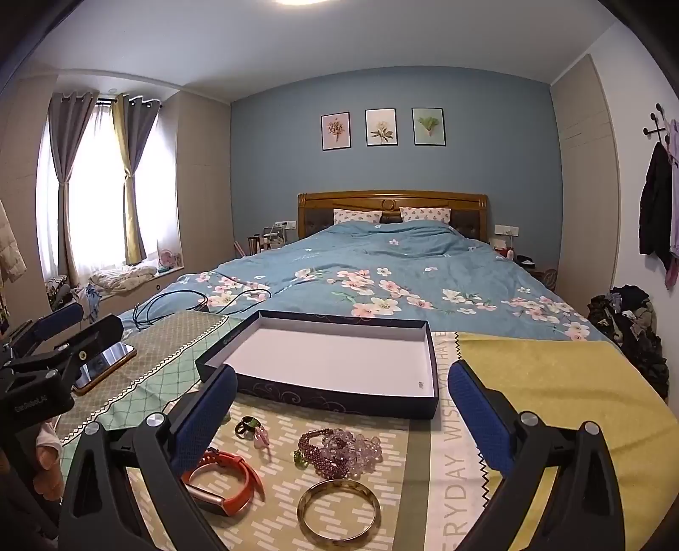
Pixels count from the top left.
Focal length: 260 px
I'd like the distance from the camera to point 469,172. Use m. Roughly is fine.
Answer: About 2.0 meters.
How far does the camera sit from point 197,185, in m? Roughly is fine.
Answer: About 2.3 meters.
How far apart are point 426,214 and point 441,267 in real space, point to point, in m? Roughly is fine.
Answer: About 1.0 meters.
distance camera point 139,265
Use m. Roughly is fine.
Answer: About 1.9 meters.
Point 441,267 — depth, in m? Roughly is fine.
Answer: About 1.2 meters.
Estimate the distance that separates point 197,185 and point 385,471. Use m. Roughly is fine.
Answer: About 2.9 meters.
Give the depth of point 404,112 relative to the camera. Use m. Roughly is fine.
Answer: About 2.0 meters.
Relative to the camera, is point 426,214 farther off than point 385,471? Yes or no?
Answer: Yes.
